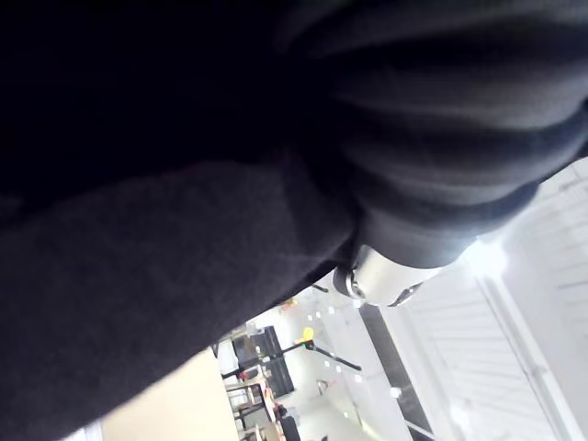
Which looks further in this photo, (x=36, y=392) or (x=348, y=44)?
(x=36, y=392)

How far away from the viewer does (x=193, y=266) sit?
0.365ft

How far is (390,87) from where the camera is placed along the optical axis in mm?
81

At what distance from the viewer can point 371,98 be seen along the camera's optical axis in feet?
0.267

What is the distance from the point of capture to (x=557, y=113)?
0.095 meters

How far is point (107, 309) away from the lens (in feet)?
0.327

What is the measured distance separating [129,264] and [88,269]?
0.012 m

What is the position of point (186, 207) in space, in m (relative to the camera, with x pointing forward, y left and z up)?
(0.082, 0.034, 0.007)

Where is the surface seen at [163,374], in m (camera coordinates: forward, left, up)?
(0.121, 0.060, -0.063)

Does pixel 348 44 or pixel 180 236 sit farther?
pixel 180 236

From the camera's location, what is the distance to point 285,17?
0.063m

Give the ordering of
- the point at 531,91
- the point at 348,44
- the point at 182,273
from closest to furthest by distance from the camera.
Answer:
1. the point at 348,44
2. the point at 531,91
3. the point at 182,273

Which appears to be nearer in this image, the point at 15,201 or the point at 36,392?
the point at 15,201

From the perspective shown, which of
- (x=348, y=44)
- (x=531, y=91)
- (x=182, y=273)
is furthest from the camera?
(x=182, y=273)

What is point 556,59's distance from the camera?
7.7 centimetres

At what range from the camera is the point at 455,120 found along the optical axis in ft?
0.315

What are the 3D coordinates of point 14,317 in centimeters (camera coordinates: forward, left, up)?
(8.7, 9.1, -2.8)

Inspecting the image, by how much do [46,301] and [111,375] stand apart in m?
0.036

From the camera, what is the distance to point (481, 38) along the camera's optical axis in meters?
0.078

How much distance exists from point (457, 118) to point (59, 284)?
0.480 ft

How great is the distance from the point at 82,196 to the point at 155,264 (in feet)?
0.117

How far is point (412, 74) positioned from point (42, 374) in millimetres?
157

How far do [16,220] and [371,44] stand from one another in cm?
11.6
